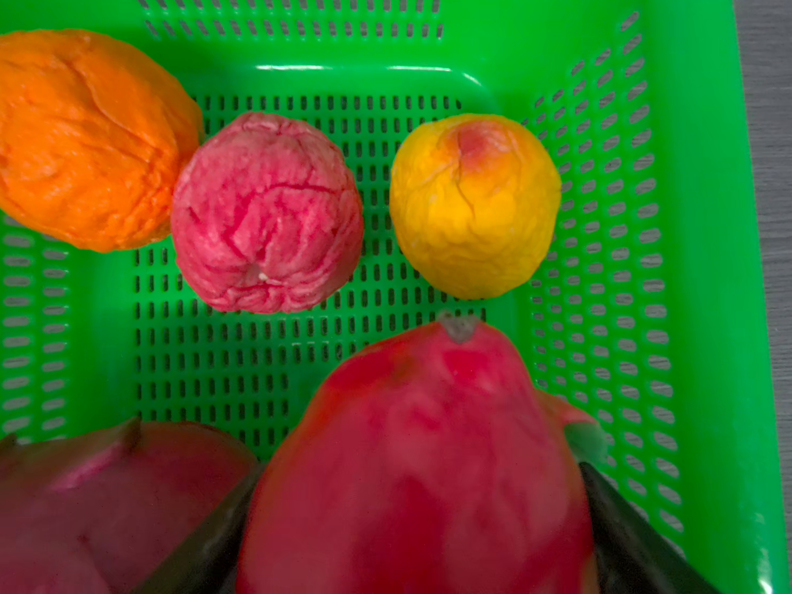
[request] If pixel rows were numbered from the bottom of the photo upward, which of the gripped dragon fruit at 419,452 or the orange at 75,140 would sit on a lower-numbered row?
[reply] The gripped dragon fruit
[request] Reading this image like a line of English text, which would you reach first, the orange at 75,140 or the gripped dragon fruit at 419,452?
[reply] The orange
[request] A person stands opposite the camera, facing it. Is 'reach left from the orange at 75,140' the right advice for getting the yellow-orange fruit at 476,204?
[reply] Yes
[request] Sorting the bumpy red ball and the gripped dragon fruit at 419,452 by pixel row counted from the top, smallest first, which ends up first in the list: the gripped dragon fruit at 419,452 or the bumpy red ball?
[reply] The bumpy red ball
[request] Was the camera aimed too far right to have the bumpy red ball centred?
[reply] Yes
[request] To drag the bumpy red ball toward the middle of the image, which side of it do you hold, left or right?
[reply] Right
